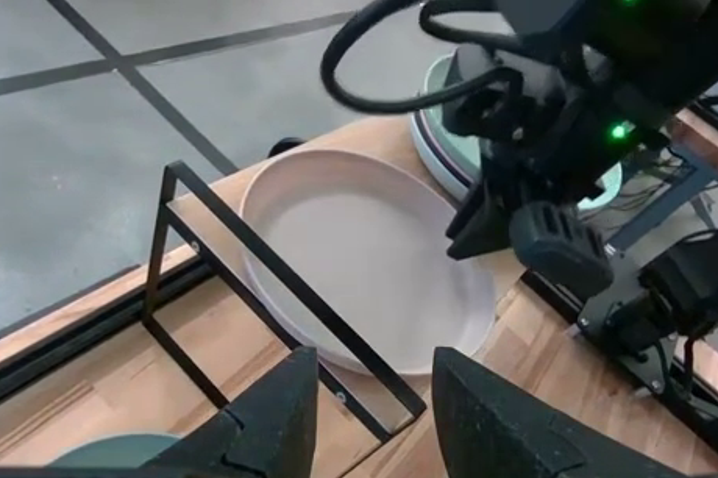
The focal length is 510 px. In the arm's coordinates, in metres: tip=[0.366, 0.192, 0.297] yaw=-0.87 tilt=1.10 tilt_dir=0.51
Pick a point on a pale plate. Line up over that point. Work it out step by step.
Pale plate: at (356, 255)
Where the gripper would land: below the picture
Gap right in the picture ≈ 0.060 m
Gap up in the picture ≈ 0.192 m
Picture right, in the arm's axes = (cos(yaw), sin(yaw)) = (cos(-0.87), sin(-0.87)) = (0.645, -0.764)
Picture up, in the arm's axes = (-sin(yaw), cos(yaw)) = (0.764, 0.645)
Move = gap right * picture right + gap up * picture up = 0.060 * (0.645, -0.764) + 0.192 * (0.764, 0.645) = (0.185, 0.078) m
Target = tip + move = (0.366, 0.192) + (0.185, 0.078) = (0.551, 0.270) m
Distance to move = sqrt(0.185^2 + 0.078^2) = 0.201 m
Lined up before the move (within 0.02 m)? 0.201 >= 0.02, so no
